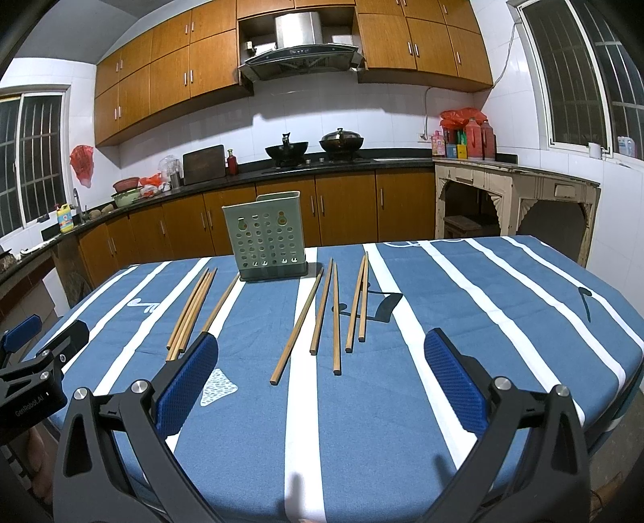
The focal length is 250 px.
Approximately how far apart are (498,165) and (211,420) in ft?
3.595

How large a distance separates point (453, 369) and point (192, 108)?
237.8cm

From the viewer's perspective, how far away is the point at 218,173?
1928 mm

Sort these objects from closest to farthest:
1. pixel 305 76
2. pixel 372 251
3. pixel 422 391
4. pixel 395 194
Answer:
pixel 422 391, pixel 372 251, pixel 395 194, pixel 305 76

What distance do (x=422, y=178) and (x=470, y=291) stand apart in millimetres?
1330

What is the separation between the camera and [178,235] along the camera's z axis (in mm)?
1618

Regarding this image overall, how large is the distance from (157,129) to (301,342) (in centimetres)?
258.3

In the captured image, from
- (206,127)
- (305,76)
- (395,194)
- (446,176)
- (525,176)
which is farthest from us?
(206,127)

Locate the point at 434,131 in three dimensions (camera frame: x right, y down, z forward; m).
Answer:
(1.006, -1.153, 1.825)

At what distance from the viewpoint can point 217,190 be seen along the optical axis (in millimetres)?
1500

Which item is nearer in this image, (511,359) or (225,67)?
(511,359)

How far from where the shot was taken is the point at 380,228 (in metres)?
1.612

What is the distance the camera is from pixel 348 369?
0.241m

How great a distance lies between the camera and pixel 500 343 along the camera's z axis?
230mm

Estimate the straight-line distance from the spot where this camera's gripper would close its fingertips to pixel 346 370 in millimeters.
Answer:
136

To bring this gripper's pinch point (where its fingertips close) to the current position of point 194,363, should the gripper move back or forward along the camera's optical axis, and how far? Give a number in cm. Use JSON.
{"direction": "back", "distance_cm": 4.7}

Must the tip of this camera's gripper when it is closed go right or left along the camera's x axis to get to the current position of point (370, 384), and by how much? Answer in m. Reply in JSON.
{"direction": "right", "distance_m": 0.047}

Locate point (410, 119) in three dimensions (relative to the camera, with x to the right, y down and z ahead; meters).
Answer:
(0.770, -1.223, 1.798)

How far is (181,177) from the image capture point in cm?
195.4

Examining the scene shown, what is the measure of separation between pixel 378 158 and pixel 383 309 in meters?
1.898

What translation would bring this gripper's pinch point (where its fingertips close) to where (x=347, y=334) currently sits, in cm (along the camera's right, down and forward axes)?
(3.0, 5.2, 16.4)

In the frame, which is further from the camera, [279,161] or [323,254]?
[279,161]

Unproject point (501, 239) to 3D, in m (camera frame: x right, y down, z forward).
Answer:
(0.478, -0.058, 0.532)

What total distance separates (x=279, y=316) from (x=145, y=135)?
8.624 ft

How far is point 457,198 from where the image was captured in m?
1.454

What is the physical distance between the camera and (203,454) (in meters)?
0.147

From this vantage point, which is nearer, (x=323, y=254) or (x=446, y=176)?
(x=323, y=254)
